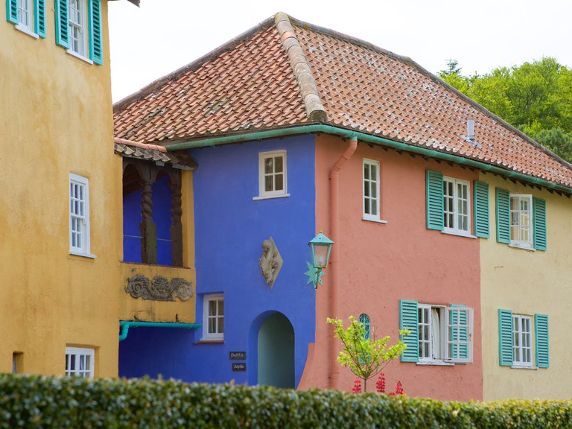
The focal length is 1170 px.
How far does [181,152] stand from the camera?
22573 millimetres

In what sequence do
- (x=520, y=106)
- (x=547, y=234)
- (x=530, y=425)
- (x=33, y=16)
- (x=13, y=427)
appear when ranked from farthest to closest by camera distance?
1. (x=520, y=106)
2. (x=547, y=234)
3. (x=33, y=16)
4. (x=530, y=425)
5. (x=13, y=427)

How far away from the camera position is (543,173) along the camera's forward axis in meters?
26.6

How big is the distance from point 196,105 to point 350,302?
5359 millimetres

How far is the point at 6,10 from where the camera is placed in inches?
698

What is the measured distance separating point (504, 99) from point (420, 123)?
25.7 metres

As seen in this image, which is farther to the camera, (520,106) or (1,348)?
(520,106)

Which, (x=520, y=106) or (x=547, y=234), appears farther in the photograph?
(x=520, y=106)

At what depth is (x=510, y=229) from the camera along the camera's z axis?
85.8 ft

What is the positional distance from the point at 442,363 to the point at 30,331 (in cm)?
894

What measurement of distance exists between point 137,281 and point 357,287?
3970 mm

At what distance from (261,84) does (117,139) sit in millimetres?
3363

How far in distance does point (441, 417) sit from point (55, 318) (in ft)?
23.8

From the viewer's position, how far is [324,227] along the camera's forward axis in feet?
68.3

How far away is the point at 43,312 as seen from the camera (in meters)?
18.1

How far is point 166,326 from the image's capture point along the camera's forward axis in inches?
862

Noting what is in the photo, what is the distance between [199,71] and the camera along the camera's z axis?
25.0 meters

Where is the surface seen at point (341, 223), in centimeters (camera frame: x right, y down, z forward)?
(100, 17, 2105)

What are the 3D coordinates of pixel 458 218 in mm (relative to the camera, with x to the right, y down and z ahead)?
(3611, 86, 24416)

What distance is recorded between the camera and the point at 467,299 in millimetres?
24150

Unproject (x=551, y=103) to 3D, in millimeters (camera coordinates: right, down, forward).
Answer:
(11157, -4647, 48997)

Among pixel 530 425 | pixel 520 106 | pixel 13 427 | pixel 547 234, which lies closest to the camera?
pixel 13 427

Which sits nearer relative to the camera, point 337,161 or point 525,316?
point 337,161
